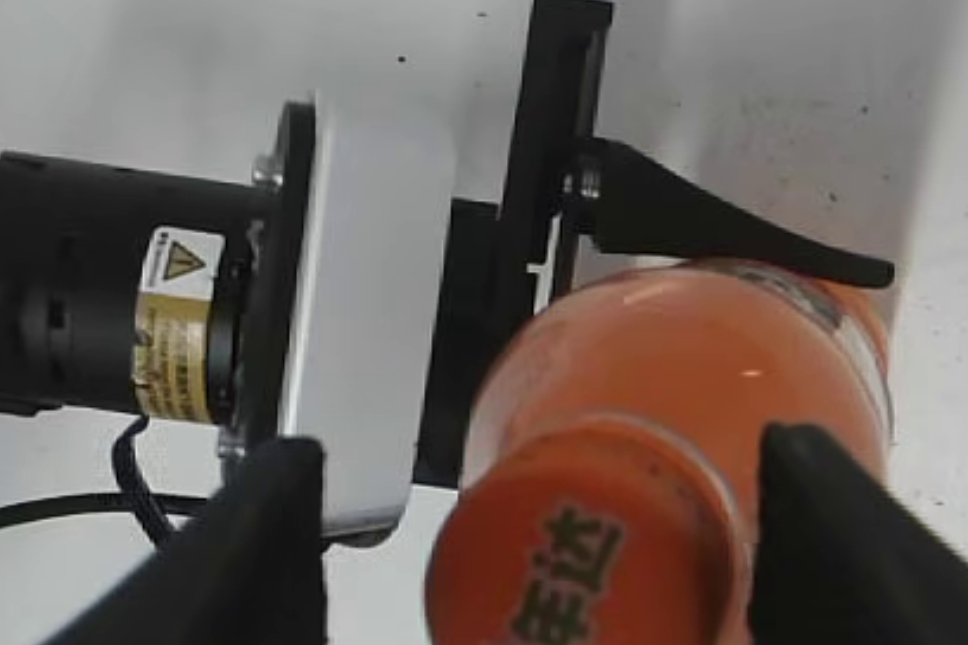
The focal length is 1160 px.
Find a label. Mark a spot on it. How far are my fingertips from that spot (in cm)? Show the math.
Where the fingertips would meet: pixel (542, 516), depth ≈ 12.1 cm
Label: pixel (181, 257), depth ≈ 24.0 cm
Forward = object depth − fingertip depth = 24.0 − 12.1 = 11.9 cm
Right of the fingertips ≈ -7.5 cm
Down from the fingertips ≈ -2.9 cm
Total distance = √(forward² + right² + down²) = √(11.9² + (-7.5)² + (-2.9)²) = 14.4 cm
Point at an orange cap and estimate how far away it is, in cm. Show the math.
Position in the image: (582, 563)
Edge pixels: (438, 543), (719, 629)
Size in pixels = √((719 − 438)² + (629 − 543)²) = 294 px
Actual size ≈ 2.8 cm
Distance = focal length × actual size ÷ size in pixels = 1160 × 2.8 ÷ 294 = 11.0 cm
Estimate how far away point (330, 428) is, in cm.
17.6
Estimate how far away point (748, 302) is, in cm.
16.6
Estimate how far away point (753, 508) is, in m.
0.13
